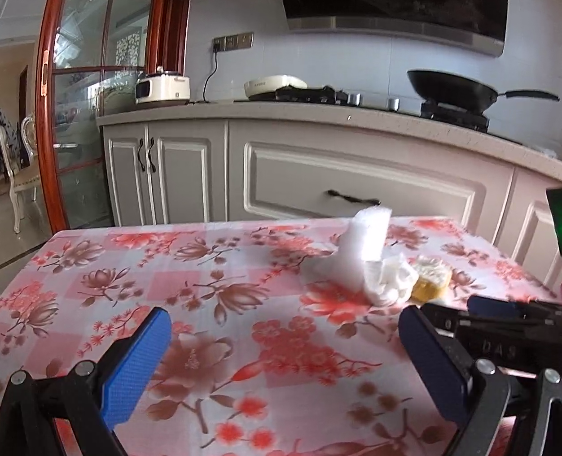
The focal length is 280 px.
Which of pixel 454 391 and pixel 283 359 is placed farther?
pixel 283 359

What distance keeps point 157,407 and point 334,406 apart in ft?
0.42

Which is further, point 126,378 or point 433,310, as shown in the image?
point 433,310

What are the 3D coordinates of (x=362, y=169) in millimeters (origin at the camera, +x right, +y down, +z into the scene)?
(187, -136, 613)

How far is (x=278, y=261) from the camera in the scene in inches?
13.79

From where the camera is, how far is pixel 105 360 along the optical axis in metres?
0.07

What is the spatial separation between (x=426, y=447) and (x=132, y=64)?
181.5 cm

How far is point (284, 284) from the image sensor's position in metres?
0.30

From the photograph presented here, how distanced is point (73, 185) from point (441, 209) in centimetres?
158.6

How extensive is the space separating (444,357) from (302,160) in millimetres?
636

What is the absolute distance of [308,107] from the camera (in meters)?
0.59

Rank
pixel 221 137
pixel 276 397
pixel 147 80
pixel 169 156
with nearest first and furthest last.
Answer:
1. pixel 276 397
2. pixel 221 137
3. pixel 169 156
4. pixel 147 80

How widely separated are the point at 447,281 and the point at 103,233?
1.661 feet

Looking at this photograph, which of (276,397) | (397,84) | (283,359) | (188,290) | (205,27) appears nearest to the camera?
(276,397)

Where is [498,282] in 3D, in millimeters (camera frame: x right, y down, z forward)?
(319, 79, 307)

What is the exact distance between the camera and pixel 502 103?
2.503ft

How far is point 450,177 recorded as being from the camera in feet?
1.70

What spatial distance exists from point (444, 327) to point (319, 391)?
103mm

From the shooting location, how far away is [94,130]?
3.849ft

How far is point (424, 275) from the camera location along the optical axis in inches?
10.65

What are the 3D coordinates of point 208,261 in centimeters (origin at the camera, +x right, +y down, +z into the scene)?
(-9.2, 4.2, 34.0)

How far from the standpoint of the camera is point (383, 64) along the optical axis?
37.21 inches
